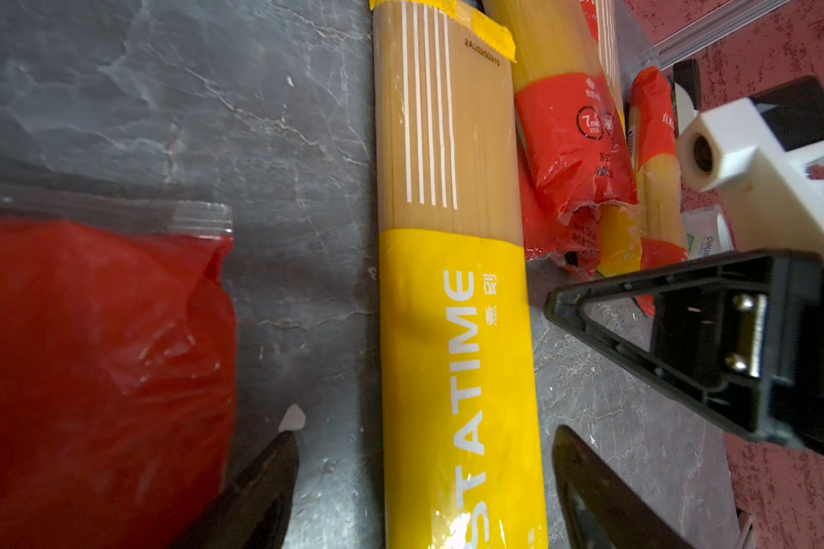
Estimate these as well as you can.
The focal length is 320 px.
I need to know whether the red spaghetti pack at (106, 323) is less than 5 cm from the hand's fingertips.
[A] No
[B] Yes
Answer: [A]
